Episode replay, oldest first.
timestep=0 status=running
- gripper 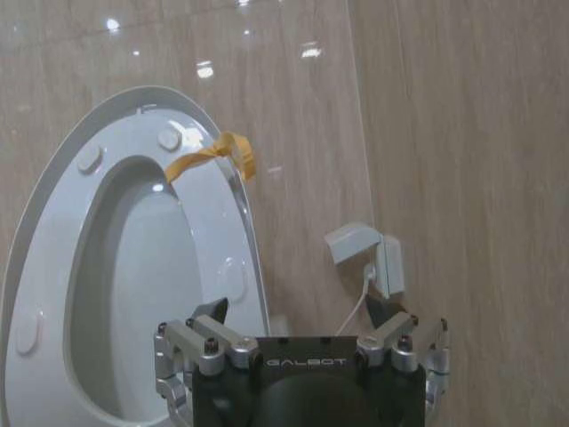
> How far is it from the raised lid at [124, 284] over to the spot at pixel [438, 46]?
56.8 cm
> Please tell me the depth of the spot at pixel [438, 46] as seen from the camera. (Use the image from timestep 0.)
42.3 cm
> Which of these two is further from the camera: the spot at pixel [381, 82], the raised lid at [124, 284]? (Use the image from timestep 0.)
The spot at pixel [381, 82]
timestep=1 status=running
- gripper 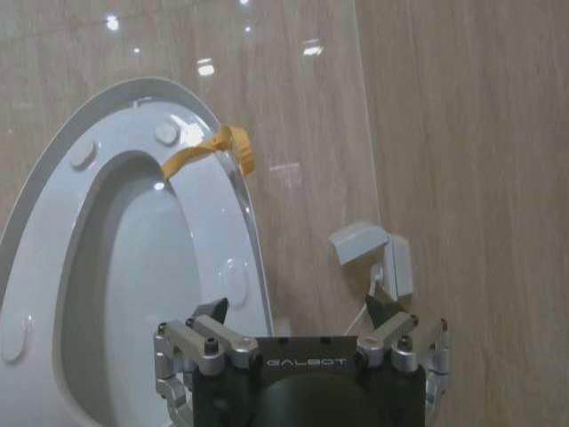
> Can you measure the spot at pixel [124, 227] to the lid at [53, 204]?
9.8 cm
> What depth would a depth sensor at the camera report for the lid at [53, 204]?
43.1 cm
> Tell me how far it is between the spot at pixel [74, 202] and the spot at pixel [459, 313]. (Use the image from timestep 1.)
60.1 cm
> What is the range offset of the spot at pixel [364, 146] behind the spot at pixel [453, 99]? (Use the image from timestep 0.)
34.2 cm
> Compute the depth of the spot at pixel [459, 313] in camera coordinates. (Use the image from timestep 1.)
44.9 cm
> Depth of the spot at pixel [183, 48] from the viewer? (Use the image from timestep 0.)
73.6 cm
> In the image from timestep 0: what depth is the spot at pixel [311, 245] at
73.8 cm
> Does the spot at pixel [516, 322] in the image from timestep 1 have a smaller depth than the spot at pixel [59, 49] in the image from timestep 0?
Yes
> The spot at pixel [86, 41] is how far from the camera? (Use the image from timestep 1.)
69.9 cm
